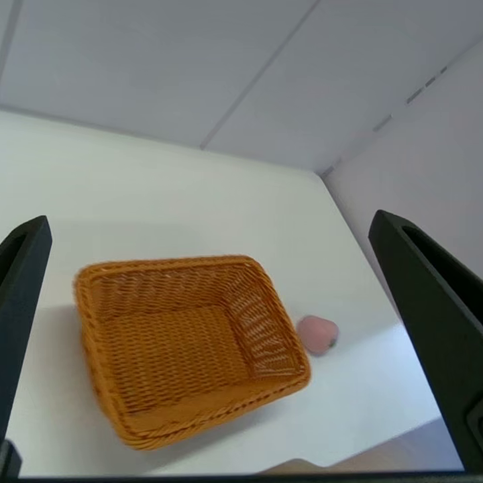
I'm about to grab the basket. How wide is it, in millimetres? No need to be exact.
Around 191 millimeters.
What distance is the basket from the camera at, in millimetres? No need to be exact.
Around 565 millimeters.
